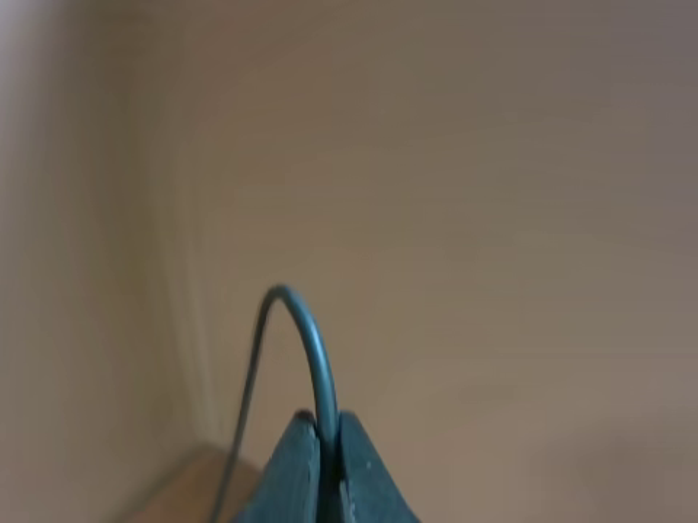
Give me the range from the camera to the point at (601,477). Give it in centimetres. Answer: 40.9 cm
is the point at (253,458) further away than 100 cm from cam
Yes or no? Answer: no
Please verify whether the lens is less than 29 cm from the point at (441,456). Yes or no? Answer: no
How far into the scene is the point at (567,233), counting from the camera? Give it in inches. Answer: 13.6 in
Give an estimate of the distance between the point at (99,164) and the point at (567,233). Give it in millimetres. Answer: 496 mm
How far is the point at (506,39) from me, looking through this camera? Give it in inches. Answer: 12.4 in
